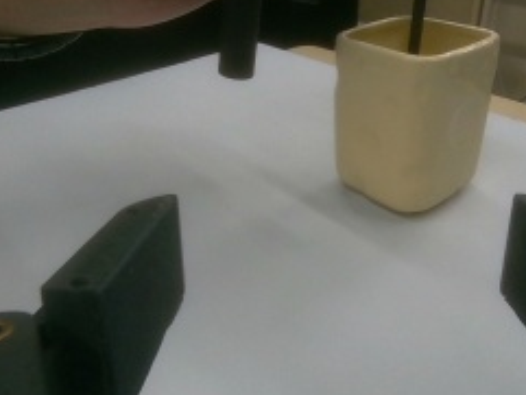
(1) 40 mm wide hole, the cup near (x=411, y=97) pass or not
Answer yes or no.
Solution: No.
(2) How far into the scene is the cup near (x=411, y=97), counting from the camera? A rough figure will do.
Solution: 28 cm.
